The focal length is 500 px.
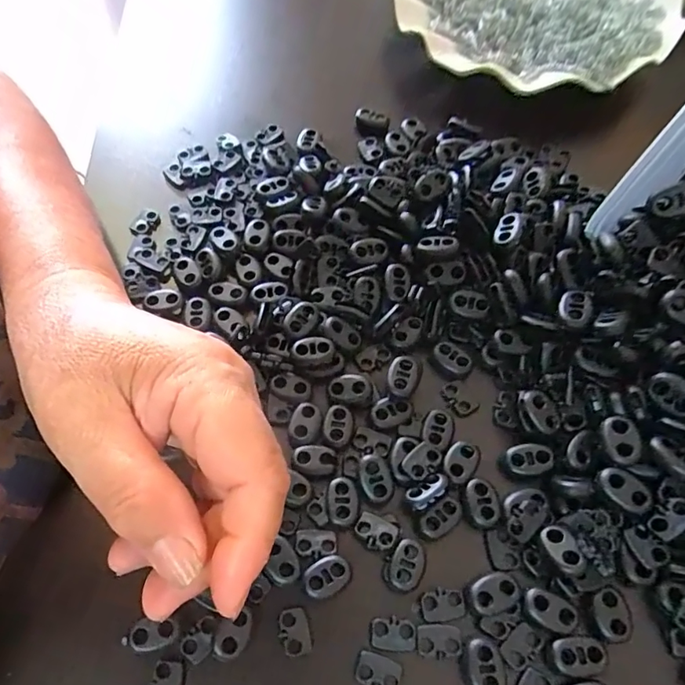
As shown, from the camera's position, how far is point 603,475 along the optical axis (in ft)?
0.694

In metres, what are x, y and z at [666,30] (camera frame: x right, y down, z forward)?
(0.207, -0.198, 0.379)

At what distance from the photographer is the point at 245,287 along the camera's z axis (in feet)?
0.871

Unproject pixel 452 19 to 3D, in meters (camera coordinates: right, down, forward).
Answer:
(0.069, -0.208, 0.369)

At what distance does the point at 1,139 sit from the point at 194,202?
0.322ft

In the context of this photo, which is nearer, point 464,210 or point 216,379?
point 216,379

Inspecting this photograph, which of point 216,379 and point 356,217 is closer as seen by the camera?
point 216,379

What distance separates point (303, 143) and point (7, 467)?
0.246m

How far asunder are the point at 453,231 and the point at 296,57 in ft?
1.781

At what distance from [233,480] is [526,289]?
0.590ft

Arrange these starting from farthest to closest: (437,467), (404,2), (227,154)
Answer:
1. (404,2)
2. (227,154)
3. (437,467)

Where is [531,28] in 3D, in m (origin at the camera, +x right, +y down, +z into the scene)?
(0.122, -0.203, 0.377)

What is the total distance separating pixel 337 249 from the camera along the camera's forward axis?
10.81 inches

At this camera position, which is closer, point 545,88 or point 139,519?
point 139,519

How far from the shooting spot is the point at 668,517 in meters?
0.204

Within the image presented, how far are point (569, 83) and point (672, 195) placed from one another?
132mm

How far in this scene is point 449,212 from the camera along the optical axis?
0.276 metres

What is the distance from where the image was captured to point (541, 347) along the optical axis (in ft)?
0.798

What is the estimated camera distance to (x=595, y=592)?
0.197 metres

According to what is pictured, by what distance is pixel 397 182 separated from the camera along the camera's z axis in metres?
0.288

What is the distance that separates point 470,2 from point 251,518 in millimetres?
384

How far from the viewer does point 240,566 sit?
132 mm

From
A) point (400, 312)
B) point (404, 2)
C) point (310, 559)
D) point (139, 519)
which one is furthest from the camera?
point (404, 2)
